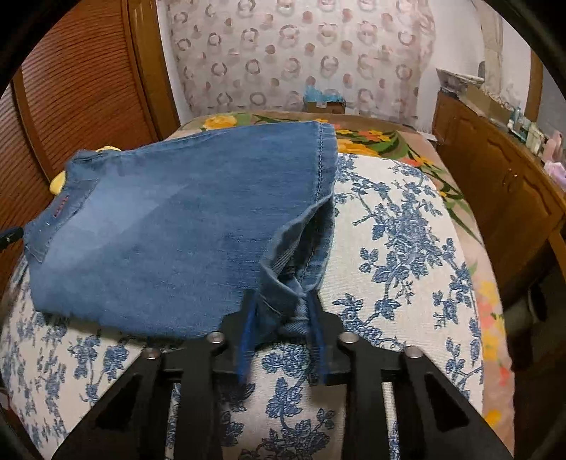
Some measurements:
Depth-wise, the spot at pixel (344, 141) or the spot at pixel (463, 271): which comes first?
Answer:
The spot at pixel (463, 271).
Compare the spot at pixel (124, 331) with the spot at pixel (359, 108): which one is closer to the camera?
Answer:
The spot at pixel (124, 331).
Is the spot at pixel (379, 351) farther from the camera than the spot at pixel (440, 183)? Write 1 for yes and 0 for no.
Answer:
0
